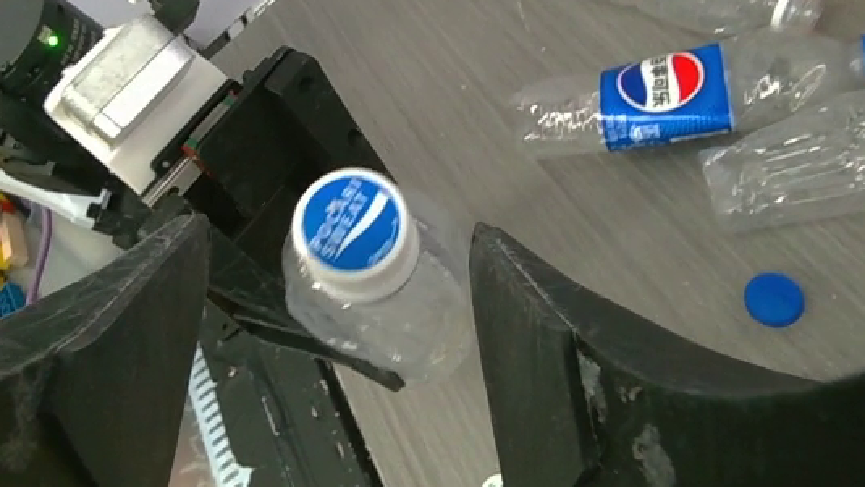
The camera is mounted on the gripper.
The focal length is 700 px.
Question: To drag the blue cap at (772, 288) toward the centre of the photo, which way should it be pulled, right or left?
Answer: left

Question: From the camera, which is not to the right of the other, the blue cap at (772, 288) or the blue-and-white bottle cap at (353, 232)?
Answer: the blue-and-white bottle cap

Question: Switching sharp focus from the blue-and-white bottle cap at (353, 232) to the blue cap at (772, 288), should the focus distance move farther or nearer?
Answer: farther

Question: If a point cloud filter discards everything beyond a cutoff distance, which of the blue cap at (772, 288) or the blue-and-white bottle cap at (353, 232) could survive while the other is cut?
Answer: the blue-and-white bottle cap

